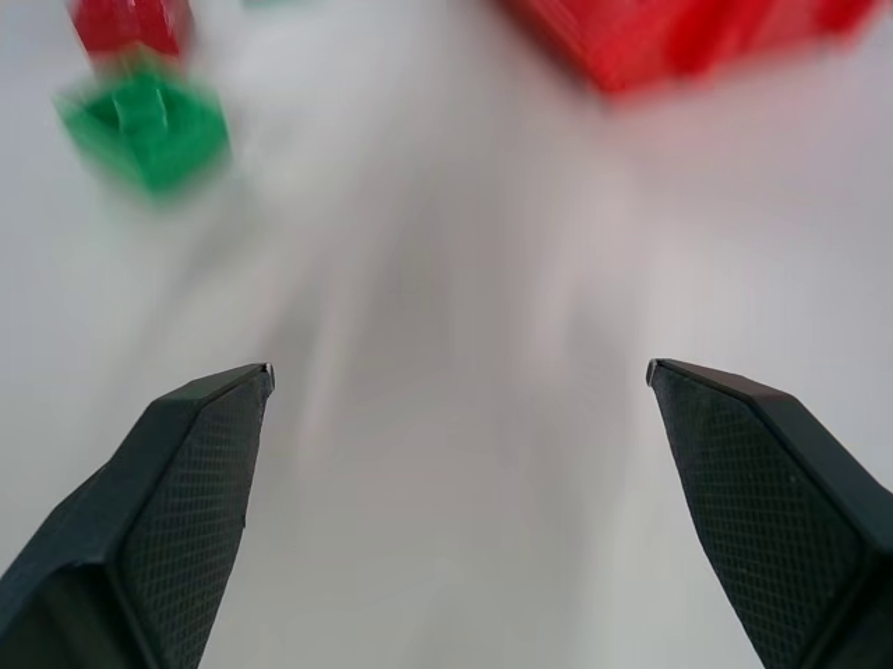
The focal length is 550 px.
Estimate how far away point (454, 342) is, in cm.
14.7
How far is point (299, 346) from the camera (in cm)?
14.4
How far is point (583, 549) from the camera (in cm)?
11.2
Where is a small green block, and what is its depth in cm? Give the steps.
Location: (147, 124)
Opposite edges: (93, 155), (217, 103)
Apparent span = √((217 - 93)² + (155 - 103)²) = 134 px
Physical span ≈ 3.9 cm
Depth = focal length × physical span / apparent span = 550 × 3.9 / 134 = 16.0 cm
